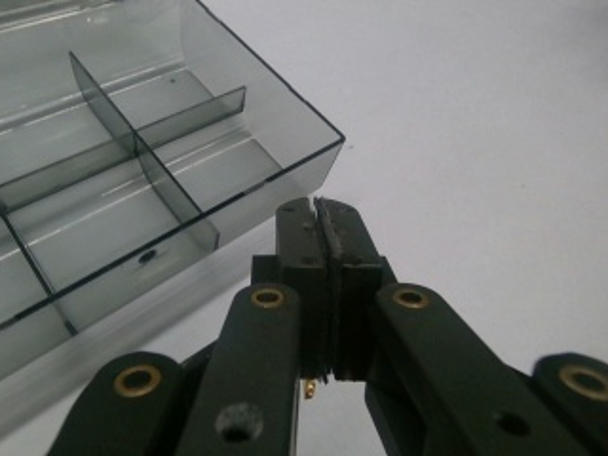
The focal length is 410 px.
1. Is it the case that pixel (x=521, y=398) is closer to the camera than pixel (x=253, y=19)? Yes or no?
Yes.
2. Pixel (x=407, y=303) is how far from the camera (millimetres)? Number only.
76
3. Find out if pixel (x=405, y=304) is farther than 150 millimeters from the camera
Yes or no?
No.
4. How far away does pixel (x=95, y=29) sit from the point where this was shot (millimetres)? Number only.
188
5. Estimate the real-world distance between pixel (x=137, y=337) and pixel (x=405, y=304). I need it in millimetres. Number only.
116
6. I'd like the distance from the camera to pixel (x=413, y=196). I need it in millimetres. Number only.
222
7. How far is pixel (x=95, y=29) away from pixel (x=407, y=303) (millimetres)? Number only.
195
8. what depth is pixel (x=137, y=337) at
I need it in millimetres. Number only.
152
